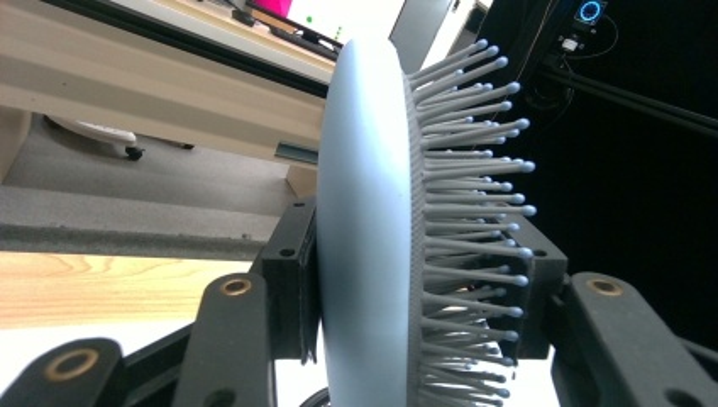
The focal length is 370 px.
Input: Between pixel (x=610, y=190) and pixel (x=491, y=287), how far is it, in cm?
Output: 126.2 centimeters
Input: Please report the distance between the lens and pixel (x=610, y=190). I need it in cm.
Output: 111.0 centimeters
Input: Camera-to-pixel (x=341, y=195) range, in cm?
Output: 7.4 centimeters
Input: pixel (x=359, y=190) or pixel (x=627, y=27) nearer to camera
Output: Pixel (x=359, y=190)
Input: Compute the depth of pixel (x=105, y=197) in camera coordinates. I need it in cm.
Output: 131.0 centimeters
